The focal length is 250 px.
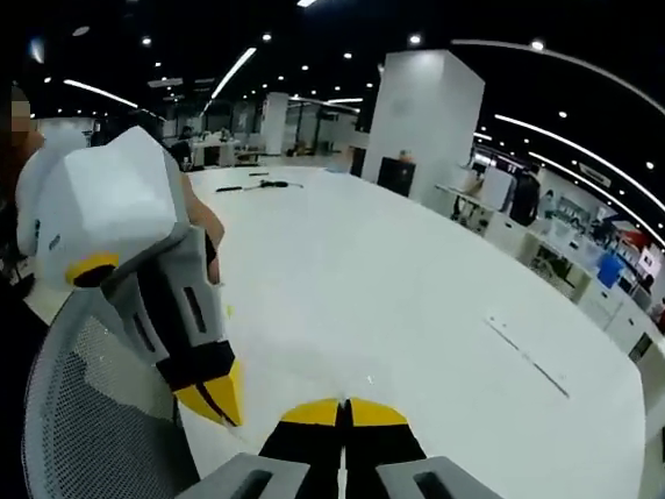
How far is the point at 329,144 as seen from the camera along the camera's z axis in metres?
5.30

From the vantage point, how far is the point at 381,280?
1.745 feet

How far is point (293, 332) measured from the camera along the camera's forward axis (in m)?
0.36

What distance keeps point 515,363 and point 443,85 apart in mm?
2789

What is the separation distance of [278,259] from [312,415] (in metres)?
0.47

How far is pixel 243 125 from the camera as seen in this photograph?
5.24 m

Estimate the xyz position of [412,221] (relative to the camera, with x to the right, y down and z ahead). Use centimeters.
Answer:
(33.1, -12.1, 98.5)

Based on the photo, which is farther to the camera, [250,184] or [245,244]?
[250,184]

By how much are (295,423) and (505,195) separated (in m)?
2.35

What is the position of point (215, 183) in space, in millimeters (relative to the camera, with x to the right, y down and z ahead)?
(-567, -335, 1073)

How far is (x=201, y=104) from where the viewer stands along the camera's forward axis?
468.9cm

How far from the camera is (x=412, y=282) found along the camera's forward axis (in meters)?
0.55

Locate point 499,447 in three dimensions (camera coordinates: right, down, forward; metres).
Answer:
(0.230, 0.264, 0.192)

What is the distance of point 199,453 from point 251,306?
25.6 cm

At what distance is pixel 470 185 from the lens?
6.886 ft

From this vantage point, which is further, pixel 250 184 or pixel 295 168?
pixel 295 168

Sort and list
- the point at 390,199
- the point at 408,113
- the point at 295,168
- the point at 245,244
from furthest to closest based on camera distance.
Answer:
the point at 408,113 > the point at 295,168 > the point at 390,199 > the point at 245,244

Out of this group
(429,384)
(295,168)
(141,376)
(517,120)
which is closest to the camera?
(141,376)

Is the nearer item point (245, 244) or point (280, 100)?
point (245, 244)

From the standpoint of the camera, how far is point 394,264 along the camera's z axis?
614 millimetres

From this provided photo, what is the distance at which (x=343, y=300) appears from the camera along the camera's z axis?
0.45 meters

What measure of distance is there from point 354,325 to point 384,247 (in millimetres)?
352

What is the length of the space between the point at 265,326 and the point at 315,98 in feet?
19.80
